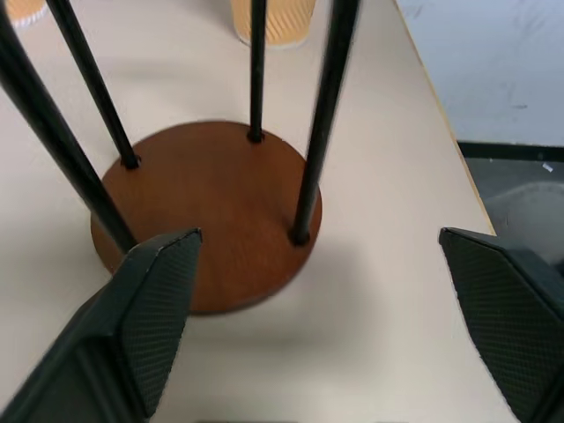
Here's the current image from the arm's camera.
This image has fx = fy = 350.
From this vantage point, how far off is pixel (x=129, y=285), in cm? 6
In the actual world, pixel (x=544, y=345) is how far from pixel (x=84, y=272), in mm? 155
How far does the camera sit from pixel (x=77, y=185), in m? 0.09
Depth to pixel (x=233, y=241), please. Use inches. 6
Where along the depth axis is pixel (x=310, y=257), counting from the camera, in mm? 160
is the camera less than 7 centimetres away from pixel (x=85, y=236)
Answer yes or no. No
